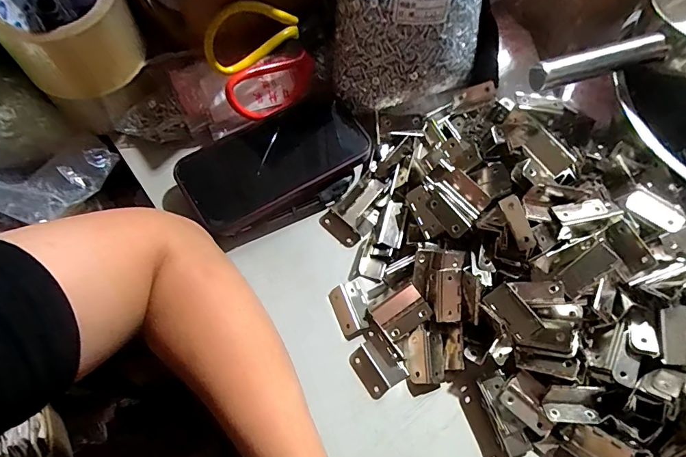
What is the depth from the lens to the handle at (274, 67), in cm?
38.3
